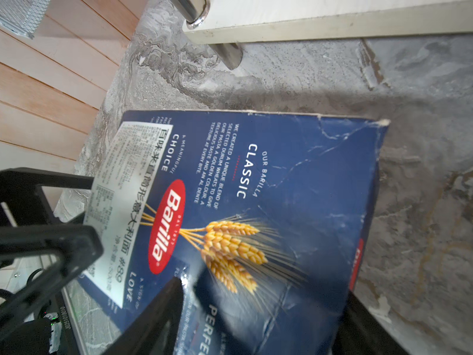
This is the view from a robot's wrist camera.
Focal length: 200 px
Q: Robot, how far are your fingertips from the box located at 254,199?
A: 0.040 meters.
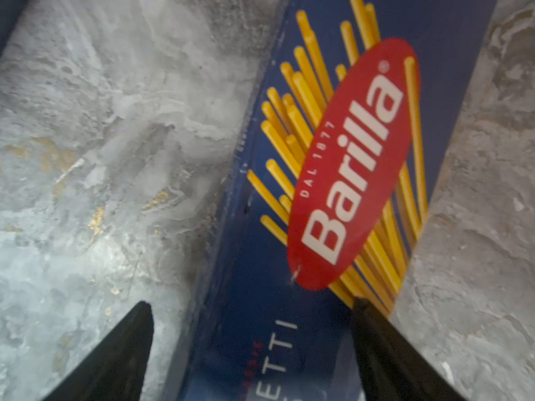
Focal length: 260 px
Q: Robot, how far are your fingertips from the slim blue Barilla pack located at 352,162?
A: 0.062 meters.
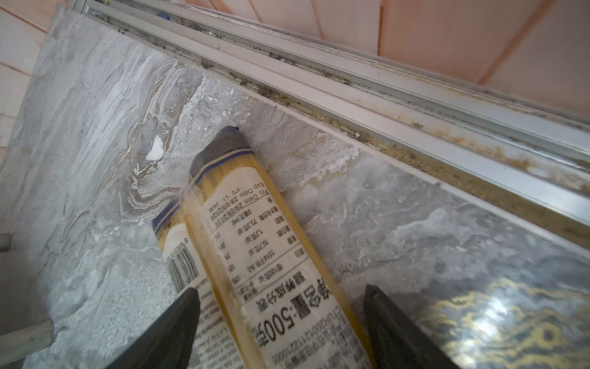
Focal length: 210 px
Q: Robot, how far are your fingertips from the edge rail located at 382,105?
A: 0.136 meters.
